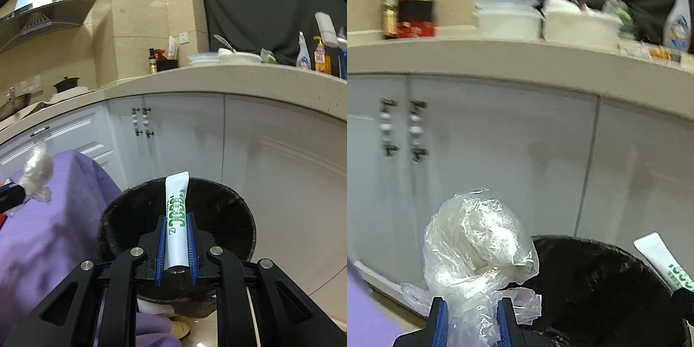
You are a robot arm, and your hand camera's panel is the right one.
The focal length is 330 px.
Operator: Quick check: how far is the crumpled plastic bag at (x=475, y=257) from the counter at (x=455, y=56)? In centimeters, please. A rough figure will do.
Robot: about 42 cm
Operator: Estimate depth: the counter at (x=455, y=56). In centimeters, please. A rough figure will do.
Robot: about 48 cm
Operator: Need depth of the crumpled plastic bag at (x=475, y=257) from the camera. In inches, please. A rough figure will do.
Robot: about 5 in
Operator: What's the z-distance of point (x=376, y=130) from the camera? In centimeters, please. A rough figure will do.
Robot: about 63 cm
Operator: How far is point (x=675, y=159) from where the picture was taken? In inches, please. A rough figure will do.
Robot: about 16 in
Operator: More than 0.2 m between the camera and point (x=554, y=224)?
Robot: yes
